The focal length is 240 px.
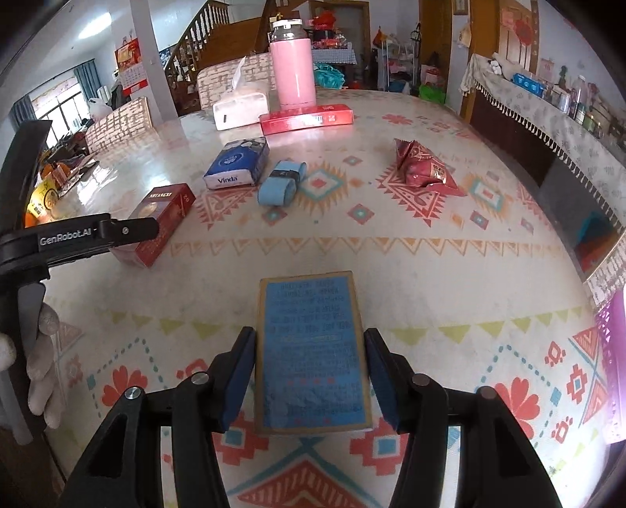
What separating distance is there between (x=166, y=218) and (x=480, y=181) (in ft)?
1.108

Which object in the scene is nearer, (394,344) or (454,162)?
(394,344)

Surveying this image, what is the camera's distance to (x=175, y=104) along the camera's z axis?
2.239m

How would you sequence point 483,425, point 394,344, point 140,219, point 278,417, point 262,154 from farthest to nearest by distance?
point 262,154 > point 140,219 > point 394,344 > point 278,417 > point 483,425

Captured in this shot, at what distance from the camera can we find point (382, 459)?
0.089 metres

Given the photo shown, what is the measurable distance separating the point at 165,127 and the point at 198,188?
0.458 metres

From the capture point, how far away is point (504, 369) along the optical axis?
4.09 inches

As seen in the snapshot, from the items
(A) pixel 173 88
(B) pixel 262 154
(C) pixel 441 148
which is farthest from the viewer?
(A) pixel 173 88

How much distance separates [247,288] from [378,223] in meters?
0.112

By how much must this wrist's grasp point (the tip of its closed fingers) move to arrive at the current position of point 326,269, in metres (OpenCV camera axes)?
(0.011, -0.037, 0.033)

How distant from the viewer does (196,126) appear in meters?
0.411

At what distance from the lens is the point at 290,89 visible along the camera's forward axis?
324mm

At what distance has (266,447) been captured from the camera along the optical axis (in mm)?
99

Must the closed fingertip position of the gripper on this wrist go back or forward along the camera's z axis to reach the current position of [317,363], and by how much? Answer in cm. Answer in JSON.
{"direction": "back", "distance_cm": 2.8}

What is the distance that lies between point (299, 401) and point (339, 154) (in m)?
0.254

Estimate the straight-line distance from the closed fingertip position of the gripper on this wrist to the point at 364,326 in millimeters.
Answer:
32

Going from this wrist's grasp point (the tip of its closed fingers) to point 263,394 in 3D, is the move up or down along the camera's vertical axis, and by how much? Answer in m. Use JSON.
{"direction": "down", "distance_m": 0.019}

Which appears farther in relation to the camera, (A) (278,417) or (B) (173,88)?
(B) (173,88)

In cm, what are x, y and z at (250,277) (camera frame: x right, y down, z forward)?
(-4.1, 0.5, 16.4)

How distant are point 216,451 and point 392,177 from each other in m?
0.268

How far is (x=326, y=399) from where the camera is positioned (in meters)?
0.091

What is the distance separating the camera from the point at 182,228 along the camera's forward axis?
8.07 inches

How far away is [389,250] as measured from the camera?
16.6 centimetres

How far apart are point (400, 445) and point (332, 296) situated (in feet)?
0.294

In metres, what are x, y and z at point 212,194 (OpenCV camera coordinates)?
(-0.102, -0.081, 0.232)

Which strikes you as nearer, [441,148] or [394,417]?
[394,417]

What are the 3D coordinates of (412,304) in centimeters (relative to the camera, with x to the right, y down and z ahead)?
(6.5, 2.2, 14.0)
